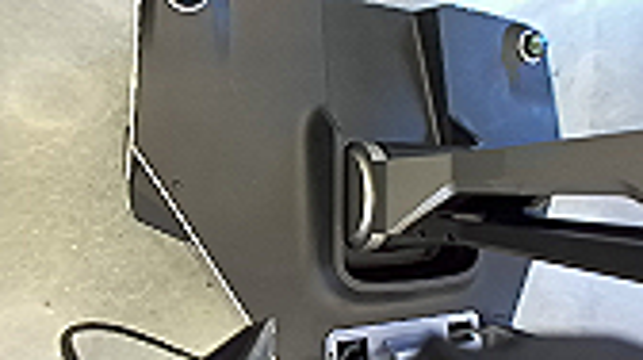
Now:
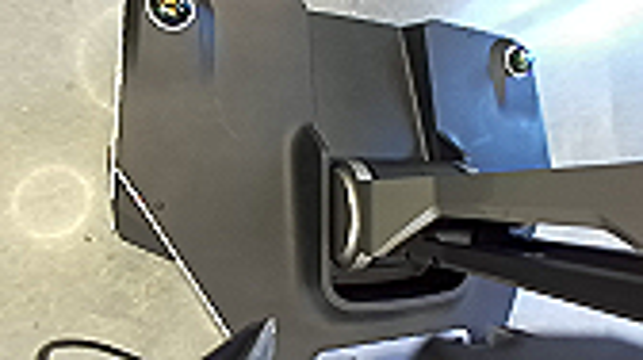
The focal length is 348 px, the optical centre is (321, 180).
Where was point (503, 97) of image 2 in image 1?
[516, 82]
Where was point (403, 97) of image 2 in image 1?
[415, 81]
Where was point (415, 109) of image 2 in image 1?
[426, 92]
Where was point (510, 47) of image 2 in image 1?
[525, 32]
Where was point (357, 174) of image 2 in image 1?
[372, 155]
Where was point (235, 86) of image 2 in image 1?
[249, 67]
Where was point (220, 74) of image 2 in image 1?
[234, 56]
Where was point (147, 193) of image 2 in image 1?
[162, 170]
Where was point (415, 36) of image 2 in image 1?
[426, 20]
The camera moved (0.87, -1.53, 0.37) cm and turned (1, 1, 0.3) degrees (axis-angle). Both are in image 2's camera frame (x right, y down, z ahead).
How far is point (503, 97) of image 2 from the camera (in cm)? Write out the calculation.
Same point in image 1: (516, 82)
Lens distortion: small
With the camera's turn undone = (516, 82) rotated by (-1, -1, -0.3) degrees = (507, 88)
Disparity in y = 88 - 97 = -9 px, too small to triangulate
Depth by eye ~ 57.4 cm
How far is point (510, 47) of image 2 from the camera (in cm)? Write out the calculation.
Same point in image 1: (525, 32)
Lens distortion: small
With the camera's turn undone = (525, 32) rotated by (-1, -1, -0.3) degrees = (515, 40)
Disparity in y = 40 - 47 = -7 px, too small to triangulate
Depth by eye ~ 57.9 cm
